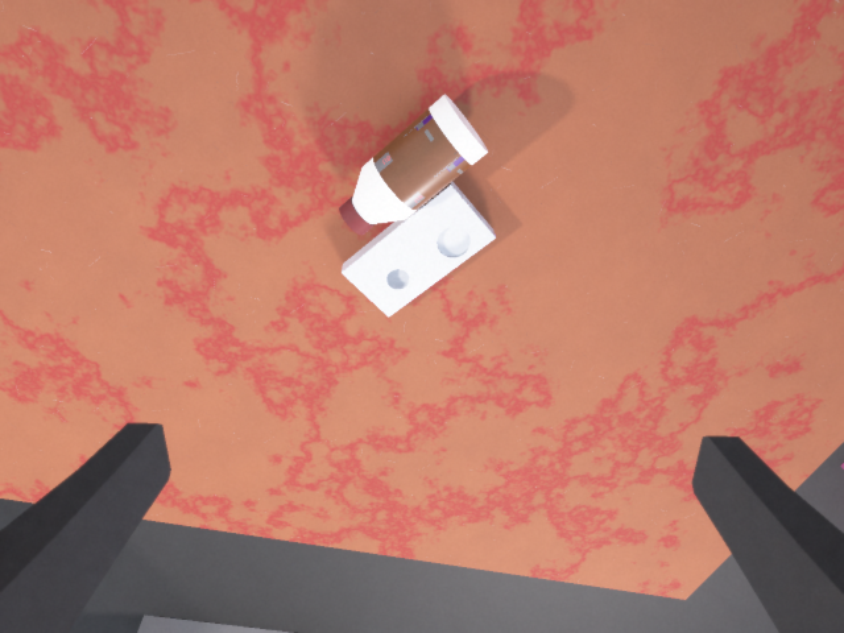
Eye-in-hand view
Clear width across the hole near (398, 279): 0.02 meters
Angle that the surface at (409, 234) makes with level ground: 0°
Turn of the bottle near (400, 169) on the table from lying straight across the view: 40°
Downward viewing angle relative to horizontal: 57°
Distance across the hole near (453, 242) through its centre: 0.03 meters
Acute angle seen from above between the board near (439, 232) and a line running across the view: 40°
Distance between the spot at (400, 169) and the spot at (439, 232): 0.08 meters
